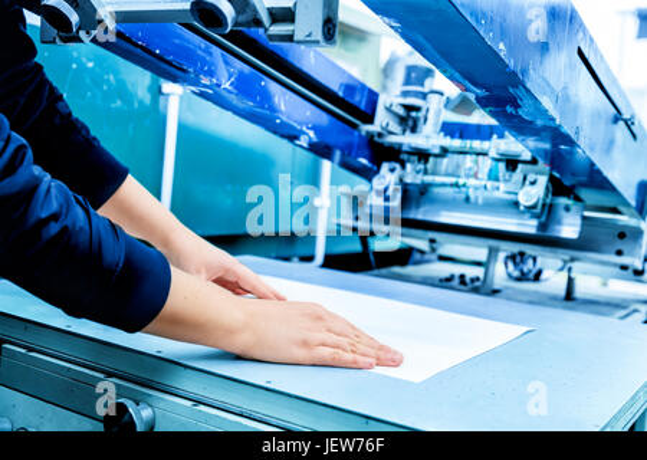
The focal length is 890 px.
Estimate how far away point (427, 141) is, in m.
1.645
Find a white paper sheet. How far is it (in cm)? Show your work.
Location: (407, 328)
Edges: (263, 276), (516, 337)
Size in the image = √((516 - 263)² + (337 - 276)²) = 260 px
Actual size ≈ 34.0 cm
Distance = focal length · actual size / size in the image = 890 · 34.0 / 260 = 116.4 cm
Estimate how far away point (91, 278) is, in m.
0.813
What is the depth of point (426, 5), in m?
0.929
